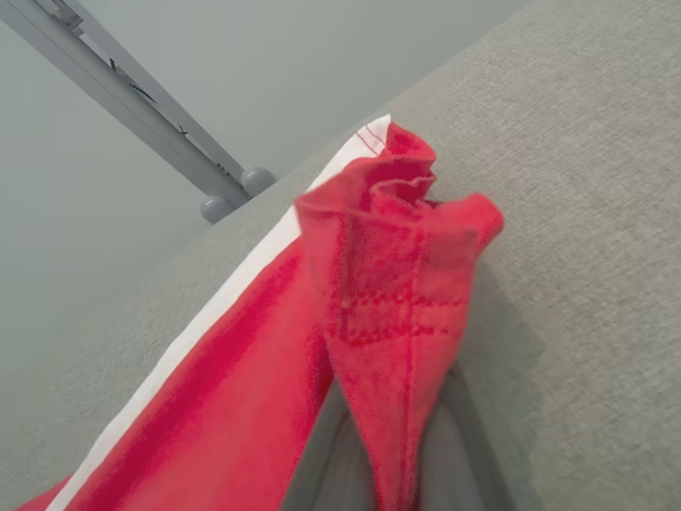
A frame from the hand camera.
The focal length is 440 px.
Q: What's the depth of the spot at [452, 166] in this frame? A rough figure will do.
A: 8 in
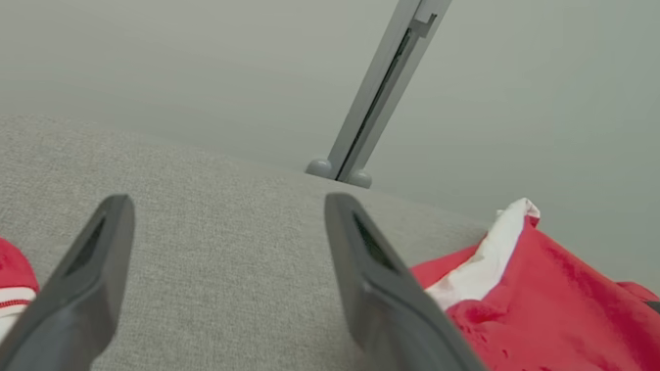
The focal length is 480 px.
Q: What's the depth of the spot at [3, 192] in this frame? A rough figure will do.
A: 10 in
